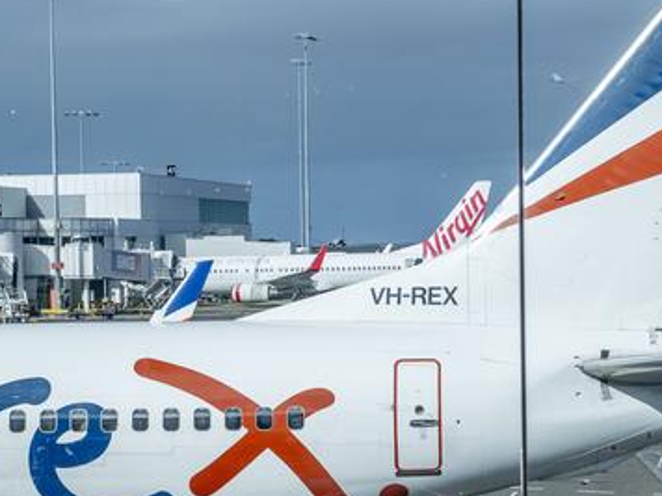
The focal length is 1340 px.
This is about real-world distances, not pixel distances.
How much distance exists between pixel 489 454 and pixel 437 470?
0.61 meters

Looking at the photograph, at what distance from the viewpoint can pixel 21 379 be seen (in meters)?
15.5

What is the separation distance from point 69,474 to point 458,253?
535cm

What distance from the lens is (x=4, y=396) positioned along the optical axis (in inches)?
603

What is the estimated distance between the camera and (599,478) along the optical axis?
26.8m

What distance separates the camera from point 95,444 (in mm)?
15212

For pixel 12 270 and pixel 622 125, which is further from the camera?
pixel 12 270

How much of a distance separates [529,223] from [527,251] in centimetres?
34

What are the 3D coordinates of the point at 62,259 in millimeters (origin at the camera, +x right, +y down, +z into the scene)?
(-13860, 568, 68617)

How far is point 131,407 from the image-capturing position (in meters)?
15.3

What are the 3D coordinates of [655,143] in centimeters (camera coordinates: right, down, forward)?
(357, -115, 1509)

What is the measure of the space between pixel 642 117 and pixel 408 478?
188 inches

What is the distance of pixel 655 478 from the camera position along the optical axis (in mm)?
26583

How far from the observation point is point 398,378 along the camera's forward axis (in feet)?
50.1

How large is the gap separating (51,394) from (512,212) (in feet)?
19.0

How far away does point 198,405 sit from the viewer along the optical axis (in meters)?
15.3

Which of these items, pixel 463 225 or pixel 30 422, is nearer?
pixel 30 422

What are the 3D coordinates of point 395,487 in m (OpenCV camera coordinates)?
(0.72, 2.71, 15.18)

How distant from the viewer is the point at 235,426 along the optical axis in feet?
49.9

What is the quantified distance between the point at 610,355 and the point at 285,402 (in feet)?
12.2

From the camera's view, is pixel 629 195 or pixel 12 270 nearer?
pixel 629 195
